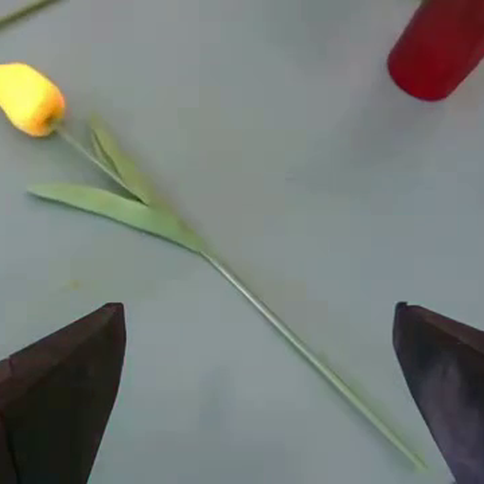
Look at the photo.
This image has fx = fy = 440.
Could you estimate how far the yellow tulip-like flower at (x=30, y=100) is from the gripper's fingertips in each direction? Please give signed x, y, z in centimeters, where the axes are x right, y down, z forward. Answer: (-12.2, -10.3, 13.9)
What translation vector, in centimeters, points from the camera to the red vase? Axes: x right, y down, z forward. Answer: (15.5, -14.6, 28.9)
